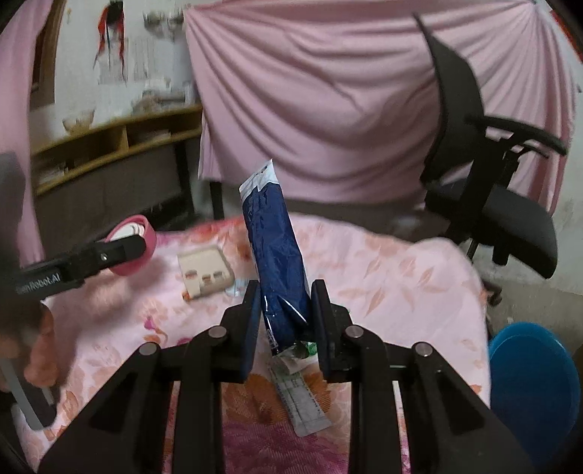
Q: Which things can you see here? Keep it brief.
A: Gripper fingers, dark blue packet, floral cloth, small items, black chair, blue bin, shelf, pink curtain
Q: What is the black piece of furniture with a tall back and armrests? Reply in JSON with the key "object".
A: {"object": "chair"}
Q: Estimate how far from the lens the point located at 301,401 is. Answer in a sentence.
A: It's 119 millimetres away.
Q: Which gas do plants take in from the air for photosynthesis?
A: Carbon dioxide
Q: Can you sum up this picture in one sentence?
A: Black gripper fingers hold a long dark blue item over a table covered with a pink floral cloth, with several small objects lying on it and a black chair behind.
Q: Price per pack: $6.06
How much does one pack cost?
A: One pack costs $6.06.
